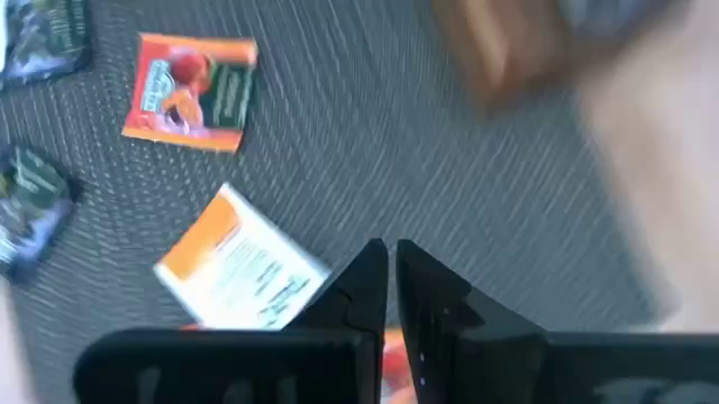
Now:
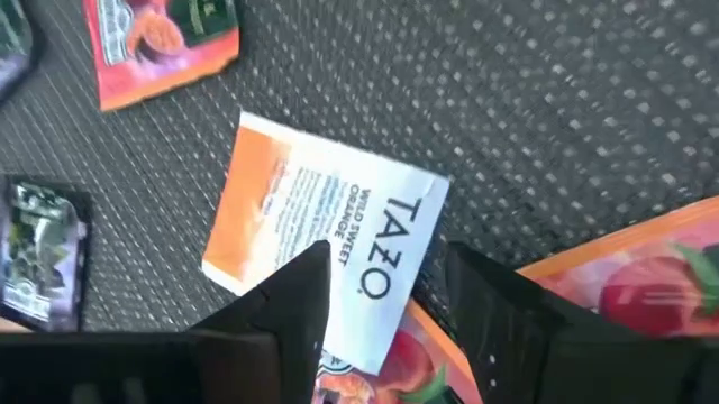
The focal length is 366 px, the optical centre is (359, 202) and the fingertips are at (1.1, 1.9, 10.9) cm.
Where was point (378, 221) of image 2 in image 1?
[281, 283]
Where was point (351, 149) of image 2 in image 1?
[280, 238]
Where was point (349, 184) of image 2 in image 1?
[272, 259]
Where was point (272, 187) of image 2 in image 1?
[226, 239]
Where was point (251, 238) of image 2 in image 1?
[201, 263]
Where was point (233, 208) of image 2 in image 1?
[194, 239]
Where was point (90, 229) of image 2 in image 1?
[75, 207]
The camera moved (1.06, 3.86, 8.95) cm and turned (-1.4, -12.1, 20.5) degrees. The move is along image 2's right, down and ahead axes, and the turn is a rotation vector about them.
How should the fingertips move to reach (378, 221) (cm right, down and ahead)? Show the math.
In image 1: (281, 283)
Lens distortion: small
Corrected for the turn = (281, 283) rotated by (1.4, 12.1, -20.5) degrees = (389, 281)
Parallax in y = 281 − 221 = 60 px
Pixels from centre = 281 − 202 = 79 px
Depth = (focal length × move down − pixels from centre × move ahead) ÷ parallax = (366 × 3.86 − 79 × 8.95) ÷ 60 = (1412.76 − 707.05) ÷ 60 = 705.71 ÷ 60 = 11.8 cm
Right of the camera = (x − centre x) × depth ÷ focal length = (378 − 359) × 11.8 ÷ 366 = 0.6 cm
Down from the camera = (y − centre y) × depth ÷ focal length = (221 − 202) × 11.8 ÷ 366 = 0.6 cm
From the fingertips = (right, down, depth) − fingertips = (0.6, 0.6, 11.8) − (1.1, 1.9, 10.9) = (-0.5, -1.3, 0.9) cm
Between the fingers? maybe
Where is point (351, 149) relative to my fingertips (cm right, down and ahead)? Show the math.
In image 1: (280, 238)
Lens distortion: small
Corrected for the turn = (280, 238) rotated by (1.4, 12.1, -20.5) degrees = (373, 240)
Parallax in y = 240 − 149 = 91 px
Pixels from centre = 240 − 202 = 38 px
Depth = (focal length × move down − pixels from centre × move ahead) ÷ parallax = (366 × 3.86 − 38 × 8.95) ÷ 91 = (1412.76 − 340.1) ÷ 91 = 1072.66 ÷ 91 = 11.8 cm
Right of the camera = (x − centre x) × depth ÷ focal length = (351 − 359) × 11.8 ÷ 366 = -0.3 cm
Down from the camera = (y − centre y) × depth ÷ focal length = (149 − 202) × 11.8 ÷ 366 = -1.7 cm
From the fingertips = (right, down, depth) − fingertips = (-0.3, -1.7, 11.8) − (1.1, 1.9, 10.9) = (-1.4, -3.6, 0.9) cm
Between the fingers? no
